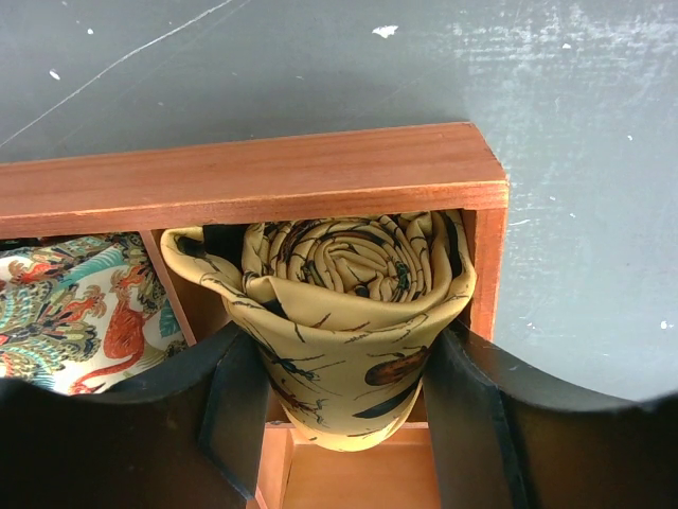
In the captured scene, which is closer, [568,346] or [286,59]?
[286,59]

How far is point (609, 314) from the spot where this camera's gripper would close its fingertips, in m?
0.111

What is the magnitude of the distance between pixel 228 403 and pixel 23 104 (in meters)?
0.128

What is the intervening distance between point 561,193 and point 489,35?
0.059 m

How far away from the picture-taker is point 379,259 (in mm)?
108

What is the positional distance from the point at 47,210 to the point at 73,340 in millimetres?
34

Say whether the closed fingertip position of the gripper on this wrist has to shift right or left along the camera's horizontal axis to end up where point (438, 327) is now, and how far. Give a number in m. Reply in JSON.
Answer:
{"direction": "right", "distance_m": 0.021}

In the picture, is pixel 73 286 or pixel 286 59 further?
pixel 286 59

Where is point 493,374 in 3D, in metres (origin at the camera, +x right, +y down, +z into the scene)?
(0.029, 0.024, 0.081)

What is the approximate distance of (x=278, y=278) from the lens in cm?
9.6

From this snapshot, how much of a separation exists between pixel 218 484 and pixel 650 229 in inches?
6.30

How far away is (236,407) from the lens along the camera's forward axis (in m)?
0.094

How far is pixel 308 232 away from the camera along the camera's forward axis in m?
0.109

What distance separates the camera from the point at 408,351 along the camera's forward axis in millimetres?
101

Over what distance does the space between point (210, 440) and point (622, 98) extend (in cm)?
14.5

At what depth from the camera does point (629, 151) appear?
133 millimetres

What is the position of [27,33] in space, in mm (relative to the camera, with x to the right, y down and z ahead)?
(-98, -69, 127)

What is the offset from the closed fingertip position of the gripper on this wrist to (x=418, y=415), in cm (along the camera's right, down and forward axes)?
(2.7, 4.2, 0.8)

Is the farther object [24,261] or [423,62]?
[423,62]

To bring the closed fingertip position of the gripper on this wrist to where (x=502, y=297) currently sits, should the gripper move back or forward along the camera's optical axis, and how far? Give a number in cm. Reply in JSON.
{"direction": "forward", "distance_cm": 2.0}

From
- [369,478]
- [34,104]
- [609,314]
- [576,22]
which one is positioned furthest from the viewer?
[369,478]

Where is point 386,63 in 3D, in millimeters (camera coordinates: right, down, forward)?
(13, -58, 124)

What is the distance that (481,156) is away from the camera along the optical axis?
10.4 cm

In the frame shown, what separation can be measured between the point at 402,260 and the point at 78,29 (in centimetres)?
12.0

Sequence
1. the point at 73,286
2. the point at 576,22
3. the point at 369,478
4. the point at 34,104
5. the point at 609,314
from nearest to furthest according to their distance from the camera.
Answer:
the point at 73,286, the point at 576,22, the point at 34,104, the point at 609,314, the point at 369,478

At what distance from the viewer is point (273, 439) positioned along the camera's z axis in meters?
0.199

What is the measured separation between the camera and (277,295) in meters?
0.096
